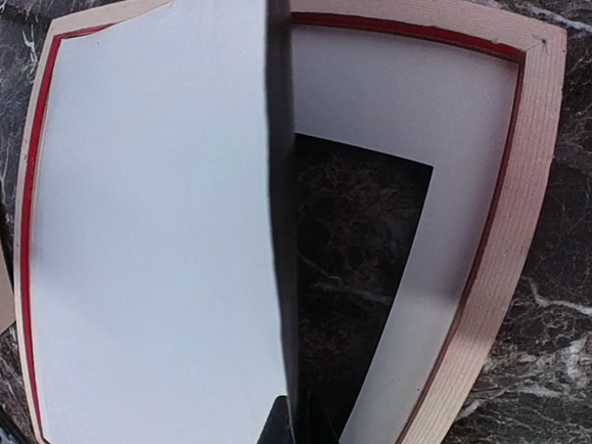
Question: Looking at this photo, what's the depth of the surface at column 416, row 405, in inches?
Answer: 5.3 in.

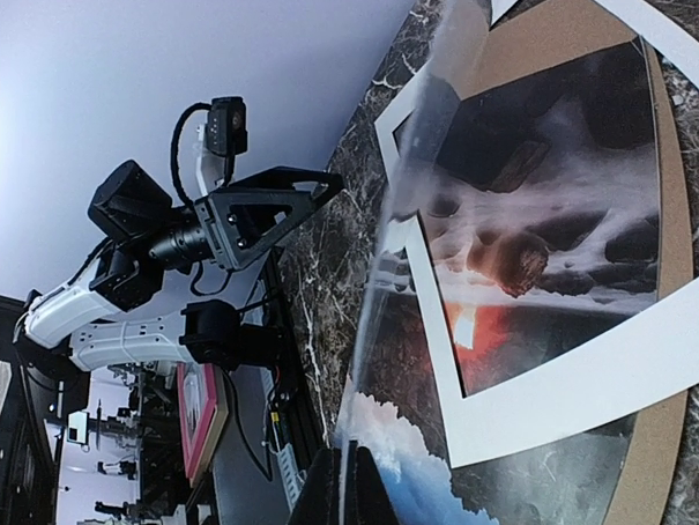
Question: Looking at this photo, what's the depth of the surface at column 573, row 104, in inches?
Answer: 9.6 in.

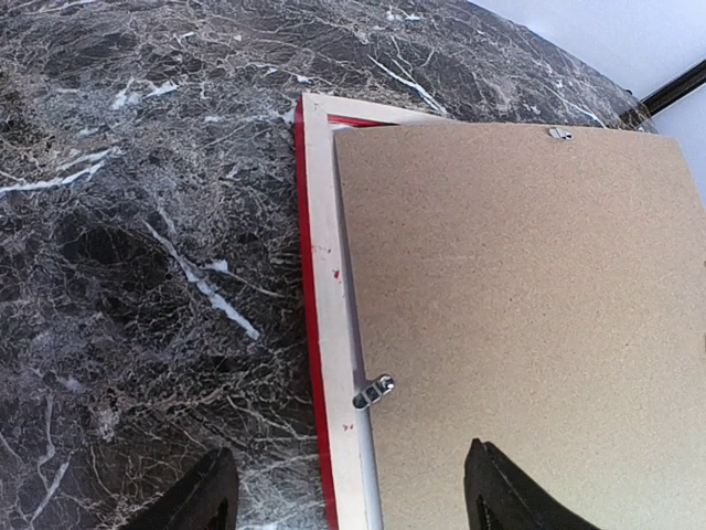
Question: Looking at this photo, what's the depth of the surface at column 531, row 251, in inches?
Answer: 7.9 in.

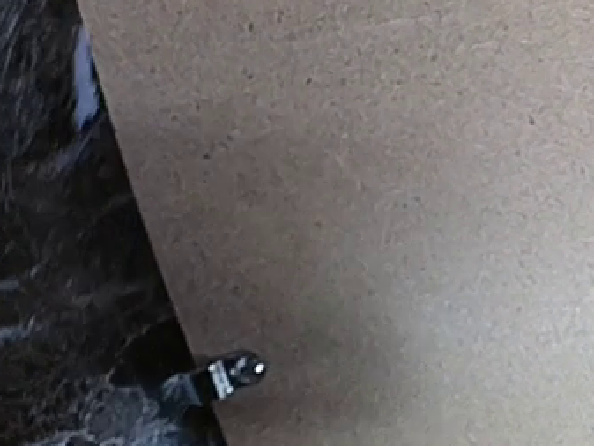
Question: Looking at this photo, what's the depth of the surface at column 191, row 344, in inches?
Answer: 5.6 in.

